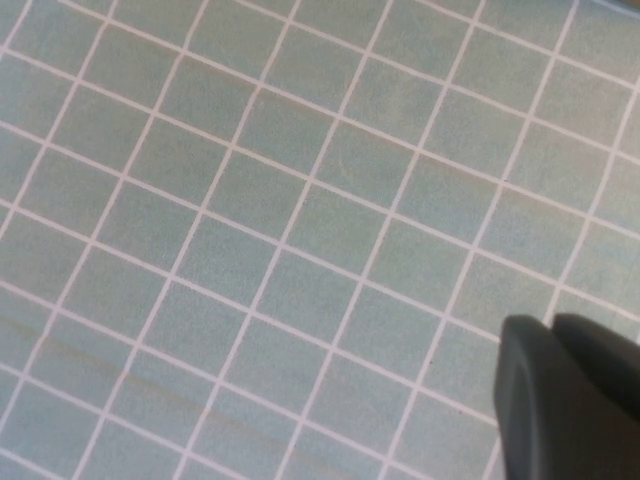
Distance of the surface at 493,25 from the lens (mm)? Format: JSON
=> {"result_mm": 350}
Distance of the surface at 189,439 from the lens (mm)? Format: JSON
=> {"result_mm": 321}
Distance of the surface at 373,400 from the lens (mm)? Format: JSON
=> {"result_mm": 322}
Distance of the surface at 248,78 from the lens (mm)? Format: JSON
=> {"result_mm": 349}
Distance of the surface at 486,238 from the lens (mm)? Format: JSON
=> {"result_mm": 332}
Distance of the surface at 360,26 from the lens (mm)? Format: JSON
=> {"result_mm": 352}
